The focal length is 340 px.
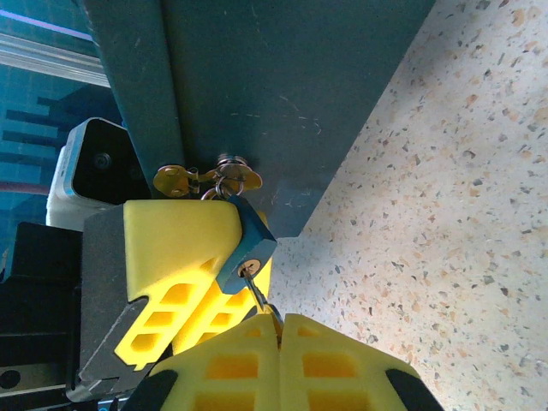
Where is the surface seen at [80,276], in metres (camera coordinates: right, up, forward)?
(-0.082, -0.028, 0.139)

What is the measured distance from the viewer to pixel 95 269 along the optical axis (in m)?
0.113

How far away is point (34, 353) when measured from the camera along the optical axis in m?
0.120

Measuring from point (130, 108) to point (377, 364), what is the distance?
78mm

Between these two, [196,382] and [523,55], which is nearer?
[196,382]

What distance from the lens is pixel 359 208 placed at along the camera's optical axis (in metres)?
0.163

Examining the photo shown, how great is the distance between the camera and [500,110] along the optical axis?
0.349ft

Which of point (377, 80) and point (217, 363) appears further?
point (377, 80)

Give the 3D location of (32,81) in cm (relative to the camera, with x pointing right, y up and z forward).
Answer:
(-48.6, 25.5, 66.6)

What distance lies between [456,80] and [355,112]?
4.8cm

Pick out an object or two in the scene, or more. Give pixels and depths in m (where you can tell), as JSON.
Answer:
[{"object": "padlock", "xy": [248, 241], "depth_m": 0.106}, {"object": "key", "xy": [257, 293]}, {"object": "box", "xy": [282, 86]}]

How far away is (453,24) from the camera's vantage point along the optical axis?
0.409 ft

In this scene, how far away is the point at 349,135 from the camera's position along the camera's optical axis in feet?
0.374

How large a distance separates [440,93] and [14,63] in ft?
2.657

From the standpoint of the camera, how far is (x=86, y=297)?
11.3cm

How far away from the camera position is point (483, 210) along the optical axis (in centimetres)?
10.9

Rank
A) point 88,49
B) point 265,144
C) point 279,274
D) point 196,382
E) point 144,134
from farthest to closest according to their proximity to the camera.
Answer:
point 88,49 → point 279,274 → point 265,144 → point 144,134 → point 196,382

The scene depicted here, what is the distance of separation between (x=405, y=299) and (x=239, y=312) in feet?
0.217
